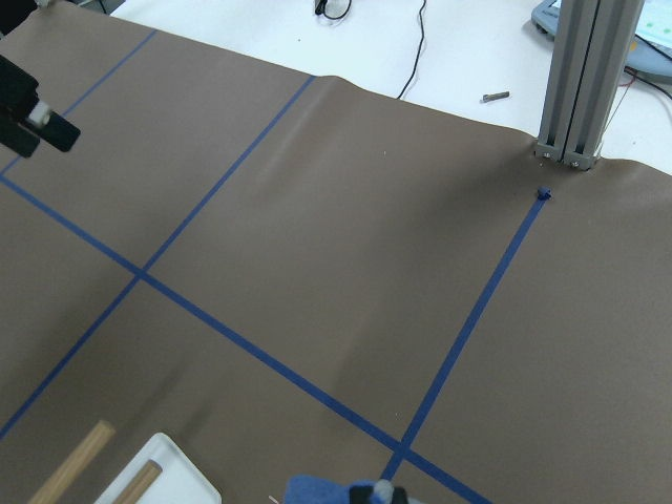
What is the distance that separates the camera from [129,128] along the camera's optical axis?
32.08 inches

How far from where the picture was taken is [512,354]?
0.478 meters

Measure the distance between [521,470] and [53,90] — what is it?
100.5cm

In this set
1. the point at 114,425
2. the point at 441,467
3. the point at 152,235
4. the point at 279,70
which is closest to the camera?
the point at 441,467

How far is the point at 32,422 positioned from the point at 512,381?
538 mm

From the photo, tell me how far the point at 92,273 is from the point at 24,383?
6.19 inches

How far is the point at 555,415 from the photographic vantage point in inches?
17.39

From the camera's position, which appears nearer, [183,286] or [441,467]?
[441,467]

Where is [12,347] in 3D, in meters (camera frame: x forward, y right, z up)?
(0.629, -0.423, -0.126)

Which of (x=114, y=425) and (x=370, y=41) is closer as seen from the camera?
(x=114, y=425)

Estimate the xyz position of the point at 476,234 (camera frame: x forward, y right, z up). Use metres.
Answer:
(0.557, 0.159, 0.018)

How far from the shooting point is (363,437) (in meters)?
0.471

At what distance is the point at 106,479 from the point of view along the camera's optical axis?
50.7cm

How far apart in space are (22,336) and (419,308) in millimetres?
515

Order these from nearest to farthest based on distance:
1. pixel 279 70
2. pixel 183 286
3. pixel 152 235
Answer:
1. pixel 183 286
2. pixel 152 235
3. pixel 279 70

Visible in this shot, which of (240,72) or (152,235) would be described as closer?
(152,235)

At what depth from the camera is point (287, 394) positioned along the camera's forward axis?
51.0 cm

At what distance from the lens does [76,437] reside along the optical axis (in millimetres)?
540

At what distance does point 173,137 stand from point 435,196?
0.437 meters

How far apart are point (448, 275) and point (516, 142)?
20.6 cm

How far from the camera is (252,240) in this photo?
62.9 cm

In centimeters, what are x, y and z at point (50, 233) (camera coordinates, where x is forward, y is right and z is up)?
(72.4, -42.8, 2.5)

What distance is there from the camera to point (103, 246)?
0.686 m
